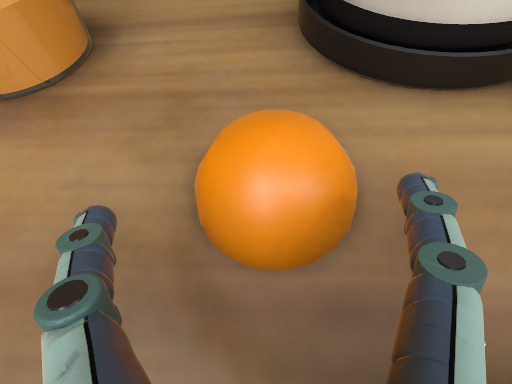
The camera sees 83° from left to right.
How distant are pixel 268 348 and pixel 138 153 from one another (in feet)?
0.395

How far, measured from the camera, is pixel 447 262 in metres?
0.056

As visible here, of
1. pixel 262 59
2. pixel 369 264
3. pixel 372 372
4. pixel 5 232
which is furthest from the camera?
pixel 262 59

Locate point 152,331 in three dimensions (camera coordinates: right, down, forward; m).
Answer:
(-0.039, 0.053, 0.111)

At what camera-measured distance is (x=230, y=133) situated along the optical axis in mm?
123

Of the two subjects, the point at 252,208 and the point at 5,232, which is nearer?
the point at 252,208

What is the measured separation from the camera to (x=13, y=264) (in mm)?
131

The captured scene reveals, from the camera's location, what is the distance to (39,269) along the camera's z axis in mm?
129

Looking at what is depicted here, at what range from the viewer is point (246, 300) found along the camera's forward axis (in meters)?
0.115

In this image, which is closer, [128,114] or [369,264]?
[369,264]

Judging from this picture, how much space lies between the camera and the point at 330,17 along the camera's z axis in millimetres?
194

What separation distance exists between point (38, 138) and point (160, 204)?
9.9 cm

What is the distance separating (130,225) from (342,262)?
98 mm

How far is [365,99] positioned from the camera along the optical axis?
0.573ft

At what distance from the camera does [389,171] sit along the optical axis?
0.472 ft

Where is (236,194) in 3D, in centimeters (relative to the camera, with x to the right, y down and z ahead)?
(-0.7, 0.1, 10.6)

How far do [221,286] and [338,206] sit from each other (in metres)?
0.057

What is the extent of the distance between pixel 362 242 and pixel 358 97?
9.6cm

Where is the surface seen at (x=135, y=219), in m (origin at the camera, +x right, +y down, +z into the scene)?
(-0.058, 0.013, 0.139)

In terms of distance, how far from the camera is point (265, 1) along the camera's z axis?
25.5 cm

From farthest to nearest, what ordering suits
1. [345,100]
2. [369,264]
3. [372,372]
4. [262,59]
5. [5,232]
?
[262,59], [345,100], [5,232], [369,264], [372,372]

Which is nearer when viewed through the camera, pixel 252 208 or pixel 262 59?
pixel 252 208

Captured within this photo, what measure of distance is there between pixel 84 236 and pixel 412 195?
87 millimetres
